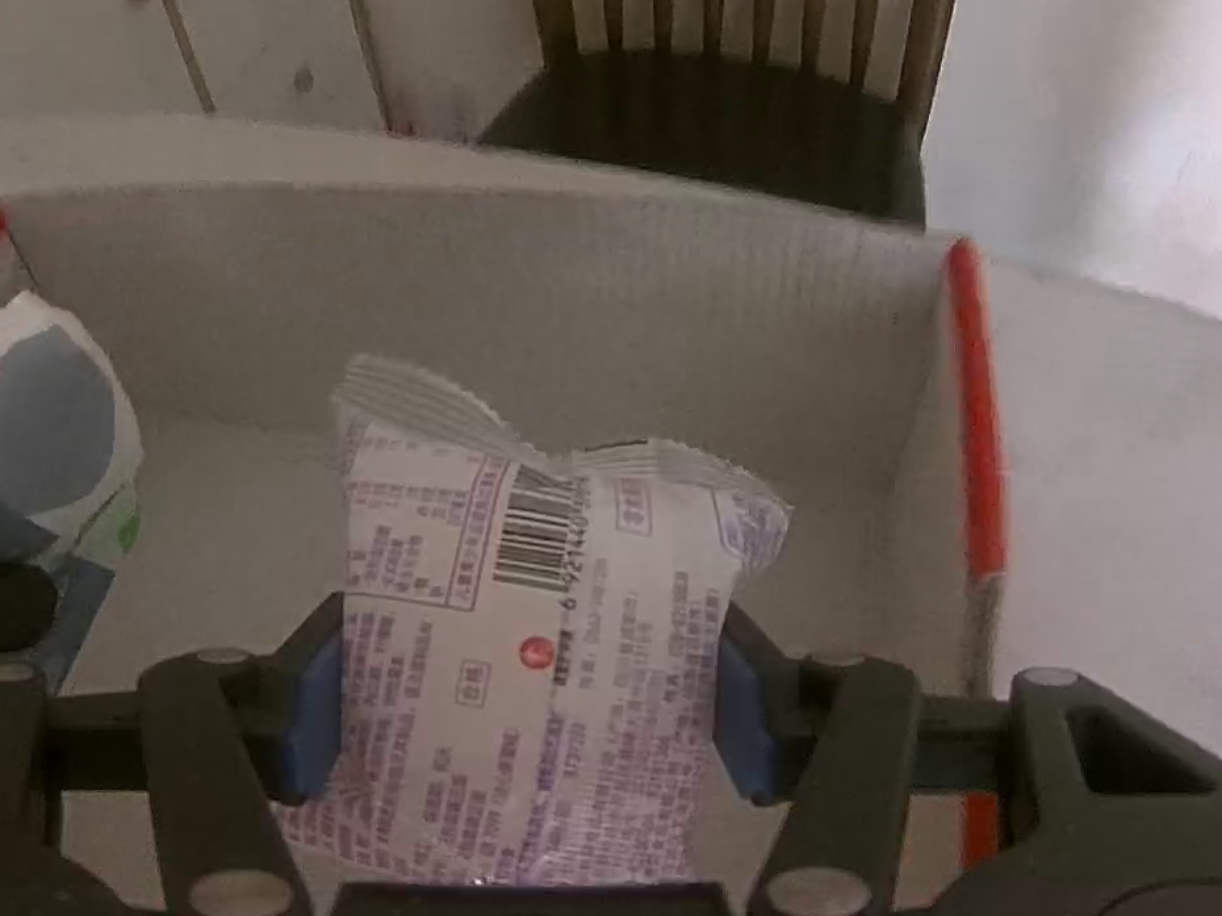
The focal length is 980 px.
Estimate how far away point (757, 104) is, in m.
0.94
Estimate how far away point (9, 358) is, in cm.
15.9
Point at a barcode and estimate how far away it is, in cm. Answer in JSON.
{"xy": [536, 534], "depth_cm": 12.9}
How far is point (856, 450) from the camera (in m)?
0.27
